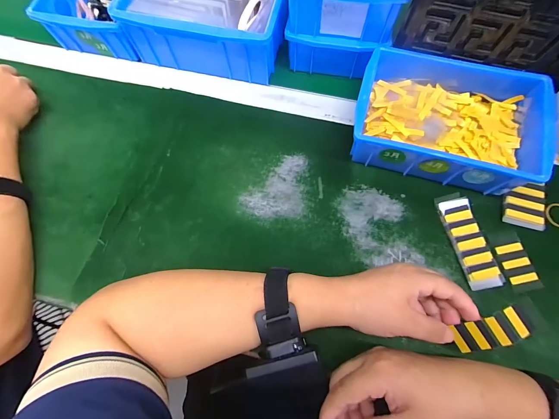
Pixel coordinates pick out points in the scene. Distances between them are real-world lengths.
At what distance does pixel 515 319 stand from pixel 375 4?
334 millimetres

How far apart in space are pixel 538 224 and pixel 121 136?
519 mm

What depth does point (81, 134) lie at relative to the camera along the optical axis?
1.257 feet

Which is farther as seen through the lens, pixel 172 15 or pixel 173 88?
pixel 173 88

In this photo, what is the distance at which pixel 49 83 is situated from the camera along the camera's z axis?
41.1 cm

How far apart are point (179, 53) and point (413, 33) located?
0.952ft

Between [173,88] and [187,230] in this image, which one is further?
[173,88]

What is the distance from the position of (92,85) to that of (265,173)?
28.8 cm

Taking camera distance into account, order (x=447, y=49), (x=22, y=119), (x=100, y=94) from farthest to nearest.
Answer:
(x=100, y=94) > (x=22, y=119) > (x=447, y=49)

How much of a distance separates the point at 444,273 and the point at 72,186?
0.449m

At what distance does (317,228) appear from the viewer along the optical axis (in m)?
0.336

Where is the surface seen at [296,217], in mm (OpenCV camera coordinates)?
(20, 9, 341)

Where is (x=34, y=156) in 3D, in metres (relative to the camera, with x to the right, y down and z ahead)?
(-0.316, -0.068, 0.372)

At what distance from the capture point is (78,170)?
1.201ft

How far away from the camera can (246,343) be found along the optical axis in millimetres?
240

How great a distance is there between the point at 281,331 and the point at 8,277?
275mm

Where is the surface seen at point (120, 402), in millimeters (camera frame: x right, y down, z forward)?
(-106, 129, 192)

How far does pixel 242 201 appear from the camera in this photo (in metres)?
0.348

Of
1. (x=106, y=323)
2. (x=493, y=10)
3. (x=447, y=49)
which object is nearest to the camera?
(x=106, y=323)

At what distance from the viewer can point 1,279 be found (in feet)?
0.916

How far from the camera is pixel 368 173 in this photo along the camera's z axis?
362 millimetres

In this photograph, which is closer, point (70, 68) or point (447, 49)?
point (447, 49)

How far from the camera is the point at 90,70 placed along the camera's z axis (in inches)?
16.55
